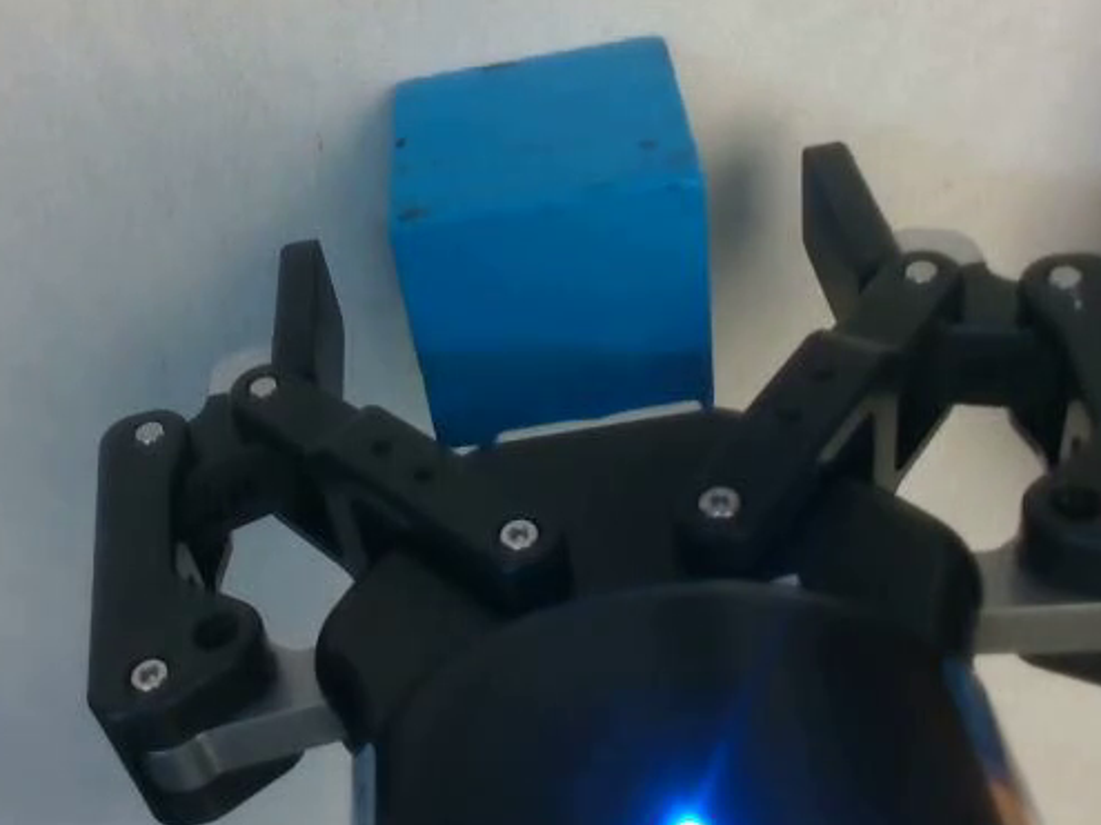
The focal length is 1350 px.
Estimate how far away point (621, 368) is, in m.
0.229
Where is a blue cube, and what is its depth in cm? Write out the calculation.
Position in the image: (546, 176)
Edge pixels: (398, 270), (704, 213)
Apparent size = √((704 - 398)² + (270 - 213)²) = 311 px
Real size ≈ 4.9 cm
Depth = focal length · real size / apparent size = 1350 · 4.9 / 311 = 21.3 cm
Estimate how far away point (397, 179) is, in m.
0.224
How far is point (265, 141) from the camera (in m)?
0.262
